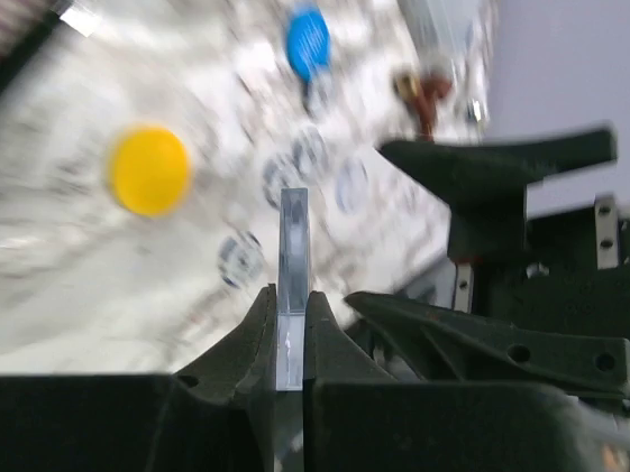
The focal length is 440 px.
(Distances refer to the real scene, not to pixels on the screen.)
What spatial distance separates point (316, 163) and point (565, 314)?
8.90 inches

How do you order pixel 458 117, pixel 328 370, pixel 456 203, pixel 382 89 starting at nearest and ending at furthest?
1. pixel 328 370
2. pixel 456 203
3. pixel 382 89
4. pixel 458 117

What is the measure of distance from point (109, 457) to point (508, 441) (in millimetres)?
28

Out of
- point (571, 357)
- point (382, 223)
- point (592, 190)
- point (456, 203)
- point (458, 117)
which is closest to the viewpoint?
point (571, 357)

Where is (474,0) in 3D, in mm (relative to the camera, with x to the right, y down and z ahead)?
(182, -269, 504)

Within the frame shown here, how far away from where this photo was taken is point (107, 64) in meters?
0.218

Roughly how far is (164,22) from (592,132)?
0.235m

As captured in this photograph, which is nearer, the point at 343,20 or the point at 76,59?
the point at 76,59

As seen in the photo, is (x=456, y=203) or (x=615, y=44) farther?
(x=615, y=44)

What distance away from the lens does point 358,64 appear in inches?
15.79

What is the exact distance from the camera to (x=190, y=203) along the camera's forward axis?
0.905 ft

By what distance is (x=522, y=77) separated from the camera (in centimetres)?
71.9

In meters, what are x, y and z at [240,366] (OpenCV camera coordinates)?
(-0.014, 0.025, 0.083)

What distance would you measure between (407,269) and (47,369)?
45.7 centimetres

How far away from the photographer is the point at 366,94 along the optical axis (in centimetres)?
42.3

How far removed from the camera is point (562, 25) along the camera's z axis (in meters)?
0.675

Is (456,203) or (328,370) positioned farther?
(456,203)

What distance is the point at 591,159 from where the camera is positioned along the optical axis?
8.83 inches

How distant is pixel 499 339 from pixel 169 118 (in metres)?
0.209

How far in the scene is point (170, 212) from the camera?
26.4 cm

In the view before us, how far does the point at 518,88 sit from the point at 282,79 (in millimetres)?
557

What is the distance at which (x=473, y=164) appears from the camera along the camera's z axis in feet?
0.803

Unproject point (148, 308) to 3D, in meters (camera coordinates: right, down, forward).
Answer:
(-0.101, 0.044, 0.265)
